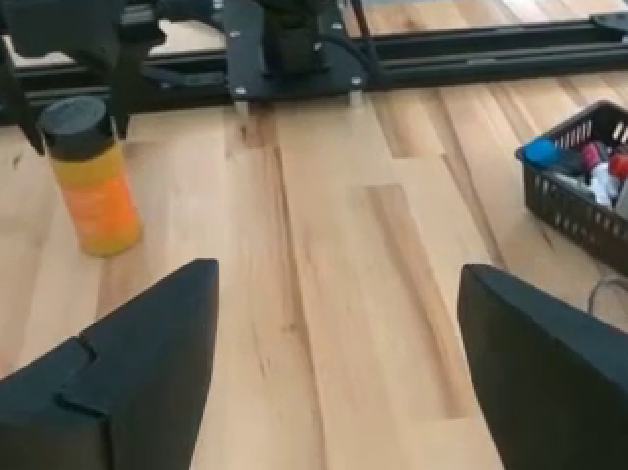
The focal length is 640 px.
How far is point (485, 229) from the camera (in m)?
0.476
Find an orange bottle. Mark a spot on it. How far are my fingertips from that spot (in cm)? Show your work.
Where the fingertips would meet: at (355, 283), depth ≈ 10.9 cm
Orange bottle: at (75, 124), depth ≈ 40.5 cm
Ahead = object depth − fingertip depth = 40.5 − 10.9 = 29.6 cm
Right of the fingertips ≈ -14.8 cm
Down from the fingertips ≈ -5.0 cm
Straight-line distance = √(ahead² + right² + down²) = √(29.6² + (-14.8)² + (-5.0)²) = 33.5 cm
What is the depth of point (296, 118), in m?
0.586
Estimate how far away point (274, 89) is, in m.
0.586
